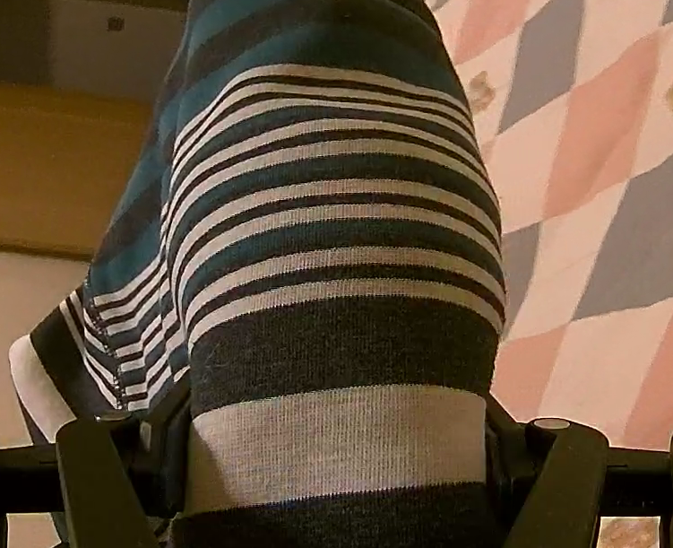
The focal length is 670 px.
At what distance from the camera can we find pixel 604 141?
56.3 centimetres

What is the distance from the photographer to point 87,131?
240.9cm

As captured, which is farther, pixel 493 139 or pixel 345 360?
pixel 493 139

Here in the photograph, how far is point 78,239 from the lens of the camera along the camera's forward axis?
6.951 feet

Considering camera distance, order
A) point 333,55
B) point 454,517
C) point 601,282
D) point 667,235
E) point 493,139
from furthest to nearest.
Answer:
point 493,139
point 601,282
point 667,235
point 333,55
point 454,517

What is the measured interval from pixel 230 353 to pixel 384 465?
0.089ft

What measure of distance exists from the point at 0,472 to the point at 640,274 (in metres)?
0.50

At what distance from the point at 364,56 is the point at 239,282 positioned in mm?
45

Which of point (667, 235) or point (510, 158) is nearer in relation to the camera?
point (667, 235)

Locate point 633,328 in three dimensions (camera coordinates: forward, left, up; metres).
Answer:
(0.491, -0.234, -0.045)

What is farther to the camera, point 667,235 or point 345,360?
point 667,235

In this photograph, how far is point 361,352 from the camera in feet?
0.30

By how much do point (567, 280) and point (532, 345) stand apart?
0.07 meters

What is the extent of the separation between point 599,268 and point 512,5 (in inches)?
14.05

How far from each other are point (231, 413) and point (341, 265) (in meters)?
0.03

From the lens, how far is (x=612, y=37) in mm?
548

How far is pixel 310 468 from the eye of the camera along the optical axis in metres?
0.09

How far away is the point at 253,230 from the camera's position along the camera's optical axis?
0.10m

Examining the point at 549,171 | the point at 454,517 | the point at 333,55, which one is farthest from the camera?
the point at 549,171

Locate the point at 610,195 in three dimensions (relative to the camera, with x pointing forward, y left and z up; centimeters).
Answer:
(54.9, -24.0, 6.7)

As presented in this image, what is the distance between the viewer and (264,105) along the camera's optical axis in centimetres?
10.7

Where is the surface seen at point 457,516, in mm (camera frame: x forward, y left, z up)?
(87, -17, -34)

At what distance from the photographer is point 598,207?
56.3 cm
